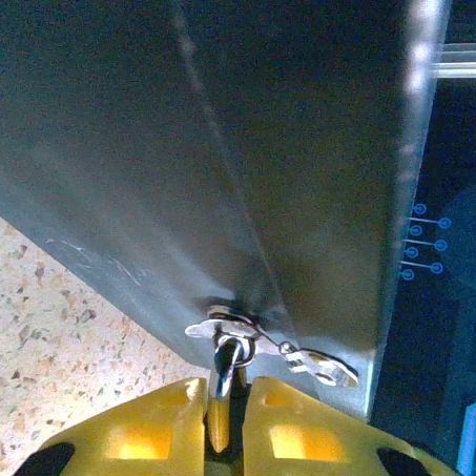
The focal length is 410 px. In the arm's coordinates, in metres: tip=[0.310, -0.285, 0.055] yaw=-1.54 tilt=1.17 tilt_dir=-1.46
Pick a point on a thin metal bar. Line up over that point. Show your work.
Thin metal bar: at (219, 404)
Spot straight below the gripper: (74, 354)
Gap right in the image ≈ -0.006 m (measured parallel to the ground, though from here the point appears right of the landing spot)
Gap up in the image ≈ 0.005 m (measured parallel to the ground, though from here the point appears below the landing spot)
Image right, in the arm's axes = (cos(yaw), sin(yaw)) = (cos(-1.54), sin(-1.54)) = (0.031, -1.000)
Image up, in the arm's axes = (-sin(yaw), cos(yaw)) = (1.000, 0.031)
Move = gap right × image right + gap up × image up = -0.006 × (0.031, -1.000) + 0.005 × (1.000, 0.031) = (0.005, 0.006) m
Goal = tip + move = (0.310, -0.285) + (0.005, 0.006) = (0.315, -0.279) m
Length of the move = √(0.005² + 0.006²) = 0.008 m
Lined up already (within 0.02 m)? 0.008 < 0.02, so yes
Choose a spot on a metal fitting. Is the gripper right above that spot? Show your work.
Metal fitting: at (229, 316)
Spot straight below the gripper: (74, 354)
Gap right in the image ≈ 0.010 m
Gap up in the image ≈ 0.016 m
Image right, in the arm's axes = (cos(yaw), sin(yaw)) = (cos(-1.54), sin(-1.54)) = (0.031, -1.000)
Image up, in the arm's axes = (-sin(yaw), cos(yaw)) = (1.000, 0.031)
Move = gap right × image right + gap up × image up = 0.010 × (0.031, -1.000) + 0.016 × (1.000, 0.031) = (0.016, -0.010) m
Goal = tip + move = (0.310, -0.285) + (0.016, -0.010) = (0.326, -0.295) m
Length of the move = √(0.016² + (-0.010)²) = 0.019 m
Lined up (within 0.02 m)? 0.019 < 0.02, so yes
